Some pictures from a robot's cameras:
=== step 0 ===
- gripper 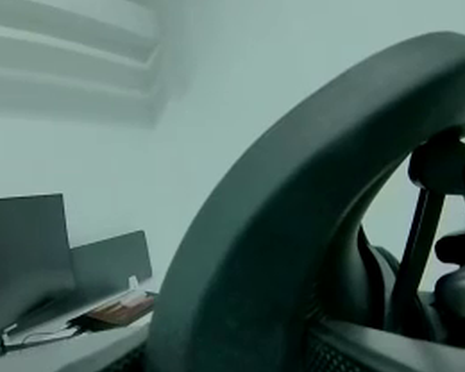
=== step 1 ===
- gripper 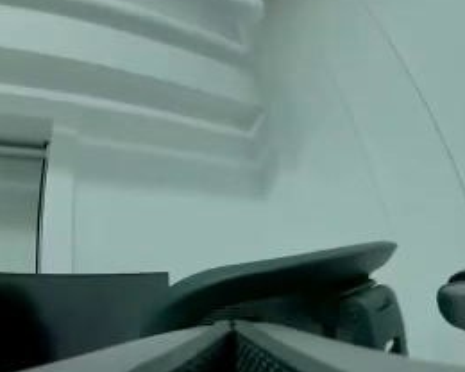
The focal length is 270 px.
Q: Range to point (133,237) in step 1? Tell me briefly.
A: Close to 89.8 cm.
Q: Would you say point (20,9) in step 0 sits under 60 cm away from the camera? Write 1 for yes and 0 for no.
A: 0
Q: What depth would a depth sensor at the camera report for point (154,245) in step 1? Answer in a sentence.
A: That's 93.6 cm.
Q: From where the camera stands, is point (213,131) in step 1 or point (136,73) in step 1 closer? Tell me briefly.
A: Should be point (136,73) in step 1.
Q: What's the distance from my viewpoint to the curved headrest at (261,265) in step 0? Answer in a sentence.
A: The curved headrest at (261,265) in step 0 sits about 7.5 cm away.
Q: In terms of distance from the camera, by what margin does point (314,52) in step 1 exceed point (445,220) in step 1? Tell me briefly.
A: Estimated 50.8 cm.
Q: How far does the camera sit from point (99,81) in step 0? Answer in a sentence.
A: I'd estimate 115.3 cm.
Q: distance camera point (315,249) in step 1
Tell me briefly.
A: Close to 117.7 cm.
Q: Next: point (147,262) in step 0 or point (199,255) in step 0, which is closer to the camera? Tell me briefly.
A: Point (199,255) in step 0, it seems.
